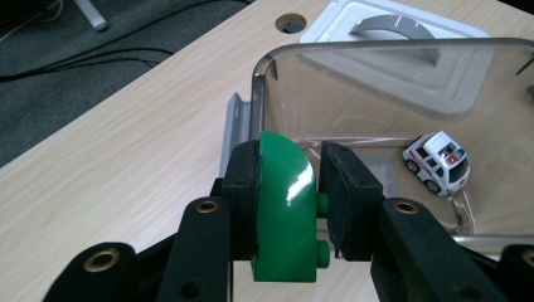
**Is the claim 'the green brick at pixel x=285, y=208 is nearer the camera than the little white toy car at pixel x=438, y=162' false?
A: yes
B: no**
B

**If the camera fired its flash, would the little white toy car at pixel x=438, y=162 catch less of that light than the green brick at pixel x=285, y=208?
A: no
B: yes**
B

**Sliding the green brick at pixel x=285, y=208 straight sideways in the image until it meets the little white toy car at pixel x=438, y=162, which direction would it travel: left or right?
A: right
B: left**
A

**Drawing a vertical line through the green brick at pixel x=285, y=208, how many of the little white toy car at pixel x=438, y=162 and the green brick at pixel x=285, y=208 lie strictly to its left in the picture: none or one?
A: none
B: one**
A

